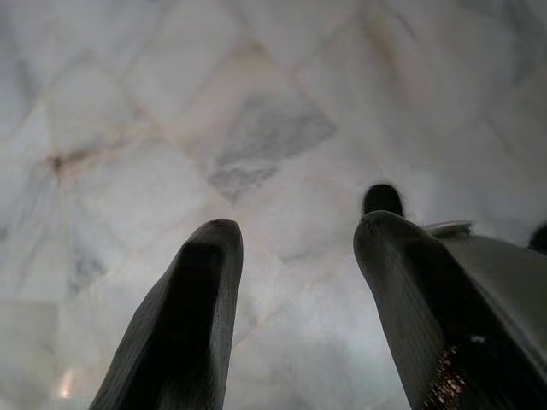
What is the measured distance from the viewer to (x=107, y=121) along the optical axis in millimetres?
793

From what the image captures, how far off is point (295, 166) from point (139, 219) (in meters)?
0.35

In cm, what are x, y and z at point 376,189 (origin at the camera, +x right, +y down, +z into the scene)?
(18.9, -2.9, 65.6)

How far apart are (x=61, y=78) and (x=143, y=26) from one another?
0.773 feet

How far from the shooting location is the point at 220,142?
2.319ft

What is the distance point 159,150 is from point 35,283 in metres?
0.45

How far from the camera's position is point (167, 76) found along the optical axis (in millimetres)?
765

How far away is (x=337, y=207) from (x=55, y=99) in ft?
2.35

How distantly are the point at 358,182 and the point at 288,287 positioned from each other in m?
0.25

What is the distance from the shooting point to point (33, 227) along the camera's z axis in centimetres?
81.5

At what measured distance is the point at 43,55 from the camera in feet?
2.77

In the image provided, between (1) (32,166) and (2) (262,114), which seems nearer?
(2) (262,114)

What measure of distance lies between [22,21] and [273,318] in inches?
36.64

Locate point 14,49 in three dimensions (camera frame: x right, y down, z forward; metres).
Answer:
(-0.644, -0.383, 0.854)

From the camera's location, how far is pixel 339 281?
0.67 m

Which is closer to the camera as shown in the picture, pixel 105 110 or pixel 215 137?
pixel 215 137

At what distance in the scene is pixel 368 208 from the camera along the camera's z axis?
25.82 inches

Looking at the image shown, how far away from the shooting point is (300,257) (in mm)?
684

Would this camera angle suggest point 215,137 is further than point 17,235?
No

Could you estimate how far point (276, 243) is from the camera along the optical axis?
0.69 metres

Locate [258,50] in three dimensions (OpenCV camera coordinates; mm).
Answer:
(-36, -310, 699)
